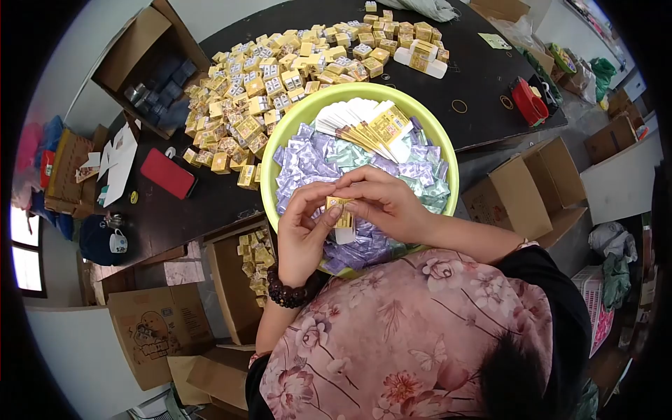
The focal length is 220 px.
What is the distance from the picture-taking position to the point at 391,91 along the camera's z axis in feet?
1.12

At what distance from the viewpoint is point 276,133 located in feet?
1.17

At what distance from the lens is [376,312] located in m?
0.21

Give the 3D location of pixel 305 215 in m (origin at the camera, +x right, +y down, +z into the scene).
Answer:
(-0.051, 0.001, 0.305)

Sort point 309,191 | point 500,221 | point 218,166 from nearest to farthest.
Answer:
point 309,191
point 218,166
point 500,221

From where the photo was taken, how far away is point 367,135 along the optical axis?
0.36 meters

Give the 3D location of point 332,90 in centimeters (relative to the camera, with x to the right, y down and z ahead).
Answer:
(-1.7, -22.5, 34.3)

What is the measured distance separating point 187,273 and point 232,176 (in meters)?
1.12

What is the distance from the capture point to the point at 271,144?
1.180 feet

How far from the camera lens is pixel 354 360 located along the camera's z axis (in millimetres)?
182

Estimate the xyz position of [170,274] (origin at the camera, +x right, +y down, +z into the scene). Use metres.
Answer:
(-1.261, 0.446, 1.163)

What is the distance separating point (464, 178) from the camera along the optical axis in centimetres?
103.1

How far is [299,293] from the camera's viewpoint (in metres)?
0.26

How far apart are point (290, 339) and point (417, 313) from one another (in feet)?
0.51

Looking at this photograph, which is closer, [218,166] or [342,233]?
[342,233]

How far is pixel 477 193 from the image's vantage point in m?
0.85

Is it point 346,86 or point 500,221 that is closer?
point 346,86

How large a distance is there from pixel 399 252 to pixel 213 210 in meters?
0.47

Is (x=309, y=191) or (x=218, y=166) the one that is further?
(x=218, y=166)

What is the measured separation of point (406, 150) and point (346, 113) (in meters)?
0.13

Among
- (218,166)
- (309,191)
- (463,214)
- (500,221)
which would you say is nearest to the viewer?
(309,191)

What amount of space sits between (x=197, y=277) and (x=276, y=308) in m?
1.25

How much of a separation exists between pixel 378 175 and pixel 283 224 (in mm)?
131
